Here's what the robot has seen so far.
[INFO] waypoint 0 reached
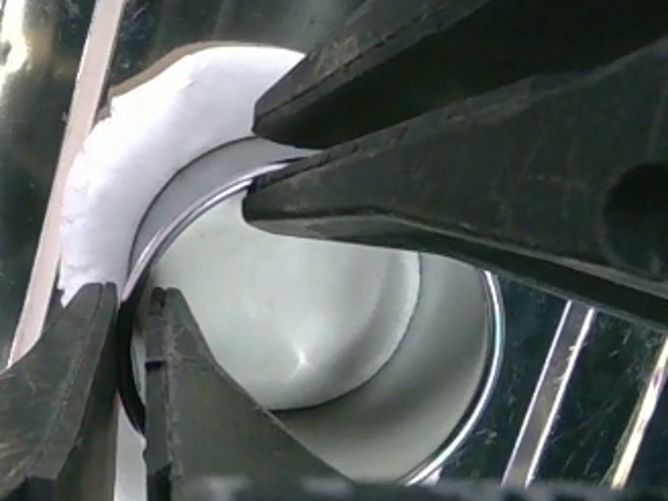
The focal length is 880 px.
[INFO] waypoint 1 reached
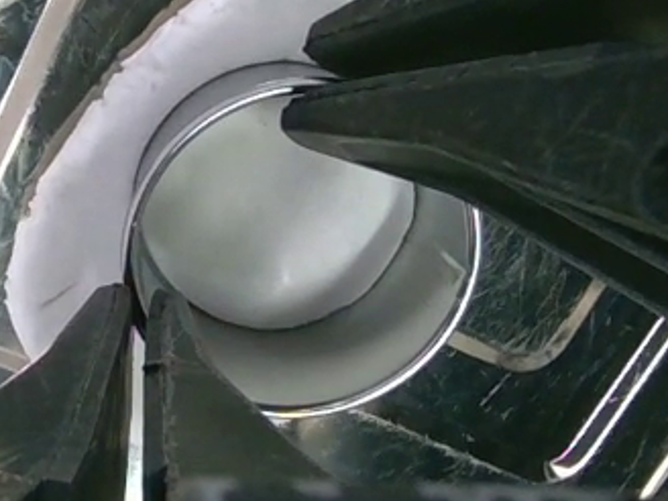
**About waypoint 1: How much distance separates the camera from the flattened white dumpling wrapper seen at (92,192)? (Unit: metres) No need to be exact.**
0.15

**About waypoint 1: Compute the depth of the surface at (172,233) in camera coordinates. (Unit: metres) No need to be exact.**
0.17

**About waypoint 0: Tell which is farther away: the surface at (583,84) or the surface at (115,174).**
surface at (115,174)

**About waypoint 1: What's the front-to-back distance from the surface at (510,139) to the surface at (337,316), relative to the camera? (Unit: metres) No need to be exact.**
0.08

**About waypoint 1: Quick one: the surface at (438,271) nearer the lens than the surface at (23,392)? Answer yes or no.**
No.

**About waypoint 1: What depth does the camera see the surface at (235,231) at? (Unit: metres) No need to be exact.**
0.17

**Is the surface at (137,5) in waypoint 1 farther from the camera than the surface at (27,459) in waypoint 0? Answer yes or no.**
Yes.

